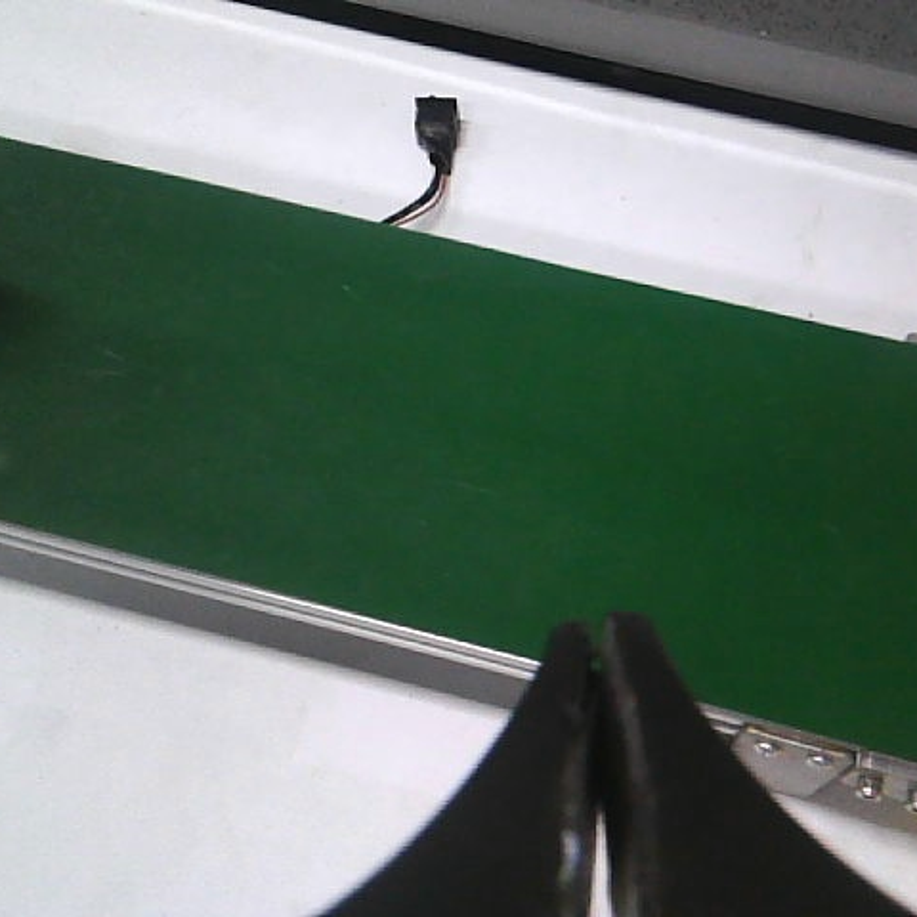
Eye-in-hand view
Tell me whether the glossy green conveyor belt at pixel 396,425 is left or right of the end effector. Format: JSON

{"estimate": "left"}

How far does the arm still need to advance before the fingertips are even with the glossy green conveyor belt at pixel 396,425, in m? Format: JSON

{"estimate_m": 0.203}

